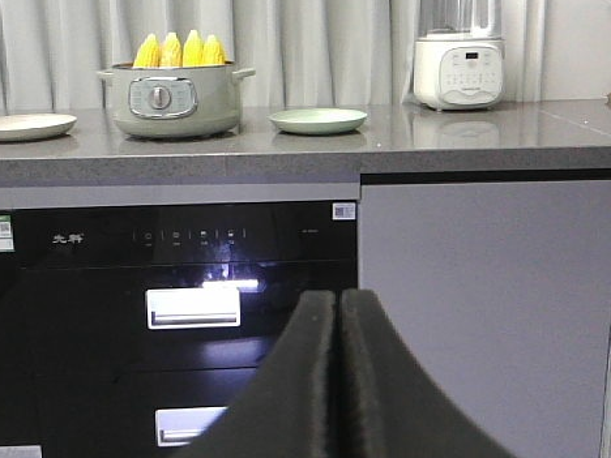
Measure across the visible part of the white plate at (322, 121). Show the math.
Actual size ≈ 17.5 cm
Opposite edges: (273, 121), (363, 121)
Apparent size = 363 - 273 = 90 px
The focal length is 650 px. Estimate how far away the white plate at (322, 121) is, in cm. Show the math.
Distance from the camera = focal length * actual size / apparent size = 650 * 17.5 / 90 = 126.4 cm
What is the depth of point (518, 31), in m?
1.685
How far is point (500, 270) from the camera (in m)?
1.165
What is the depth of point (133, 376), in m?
1.194
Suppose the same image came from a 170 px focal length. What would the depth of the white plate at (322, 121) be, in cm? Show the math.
Distance from the camera = focal length * actual size / apparent size = 170 * 17.5 / 90 = 33.1 cm
